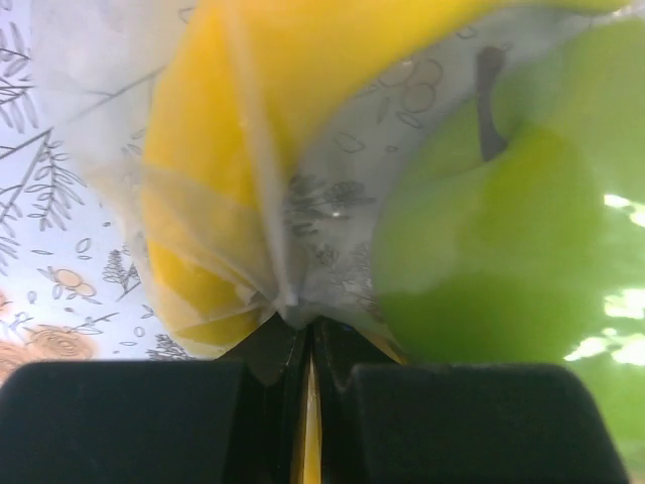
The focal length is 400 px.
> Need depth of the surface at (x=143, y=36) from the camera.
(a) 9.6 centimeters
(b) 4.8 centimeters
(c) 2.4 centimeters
a
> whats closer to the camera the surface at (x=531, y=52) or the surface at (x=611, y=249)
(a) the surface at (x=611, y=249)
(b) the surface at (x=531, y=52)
b
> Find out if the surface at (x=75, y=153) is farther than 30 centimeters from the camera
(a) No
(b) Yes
a
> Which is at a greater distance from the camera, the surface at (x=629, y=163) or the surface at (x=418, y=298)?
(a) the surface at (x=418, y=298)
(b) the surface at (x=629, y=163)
a
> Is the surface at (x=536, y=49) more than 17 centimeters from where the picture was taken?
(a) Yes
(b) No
b
